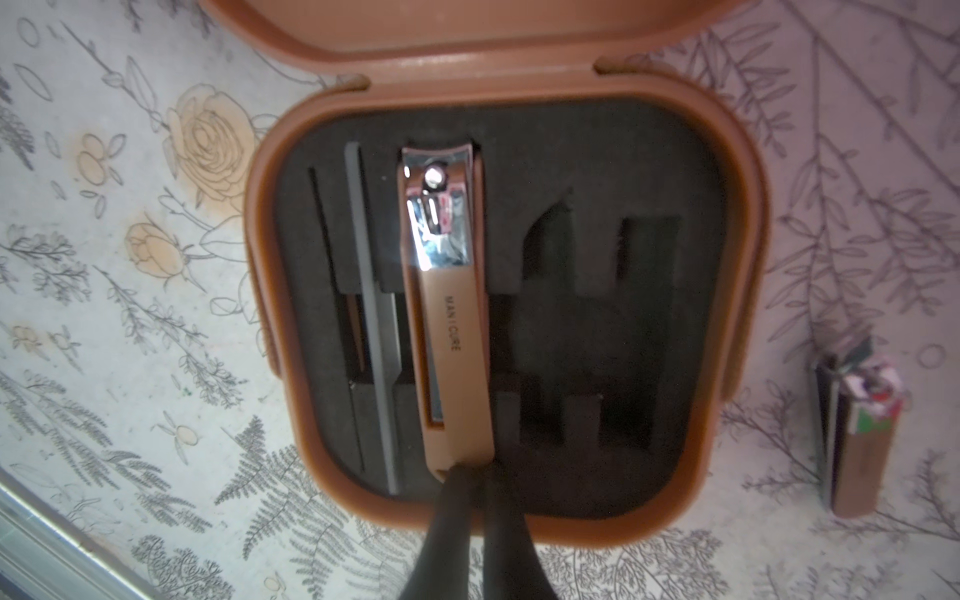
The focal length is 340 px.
Q: In the camera's picture, would you move the gripper up or down to point at the thin grey strip @ 378,303?
A: up
Q: In the wrist camera image, does the gripper need to move up or down to point straight at the black foam insert?
A: up
Q: How much lateral travel brings the tool tip in line with the black foam insert? Answer in cm.
A: 2.7 right
Q: Looking at this frame, should the TCP go left to align with the thin grey strip @ 378,303?
A: Yep.
Q: How much does the wrist need to advance for the fingertips to be even with the thin grey strip @ 378,303? Answer in cm. Number only.
A: 1.1
